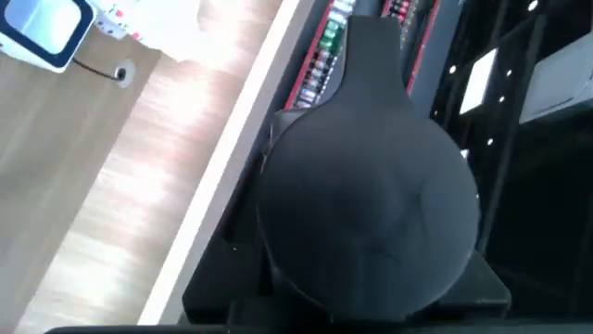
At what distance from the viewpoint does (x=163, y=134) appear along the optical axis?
1.726 ft

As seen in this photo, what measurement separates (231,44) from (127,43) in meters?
0.177

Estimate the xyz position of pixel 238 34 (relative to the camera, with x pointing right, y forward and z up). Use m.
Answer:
(-0.109, 0.575, 0.249)

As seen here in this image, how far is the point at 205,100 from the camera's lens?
1.786 ft

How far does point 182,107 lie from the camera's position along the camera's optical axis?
0.538 metres

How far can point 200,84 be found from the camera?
21.60 inches

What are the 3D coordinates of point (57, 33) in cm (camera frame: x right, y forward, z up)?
(-26.5, 33.3, 14.6)

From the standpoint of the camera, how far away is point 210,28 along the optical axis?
571 millimetres

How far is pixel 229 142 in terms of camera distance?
16.85 inches

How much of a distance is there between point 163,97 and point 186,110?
1.84 inches

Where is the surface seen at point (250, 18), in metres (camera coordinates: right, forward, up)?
(-0.088, 0.585, 0.286)

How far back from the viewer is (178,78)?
0.545 metres

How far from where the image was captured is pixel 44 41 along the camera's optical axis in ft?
1.070

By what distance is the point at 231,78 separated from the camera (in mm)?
555

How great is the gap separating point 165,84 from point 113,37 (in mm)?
114
